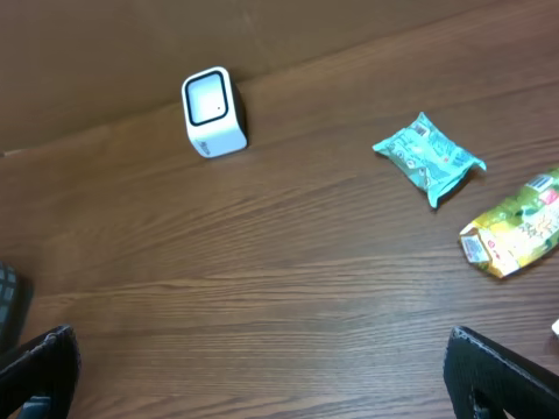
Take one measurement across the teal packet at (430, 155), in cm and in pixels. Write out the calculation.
Physical span ≈ 6.8 cm
Opposite edges: (410, 177), (447, 138)
Span in pixels = √((447 - 410)² + (177 - 138)²) = 54 px
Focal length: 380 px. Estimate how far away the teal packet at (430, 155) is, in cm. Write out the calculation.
Depth = focal length × physical span / span in pixels = 380 × 6.8 / 54 = 47.9 cm
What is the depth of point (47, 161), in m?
0.864
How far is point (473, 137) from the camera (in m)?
0.499
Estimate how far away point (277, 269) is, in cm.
53.1
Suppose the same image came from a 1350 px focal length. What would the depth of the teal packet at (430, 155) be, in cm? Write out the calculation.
Depth = focal length × physical span / span in pixels = 1350 × 6.8 / 54 = 170.0 cm
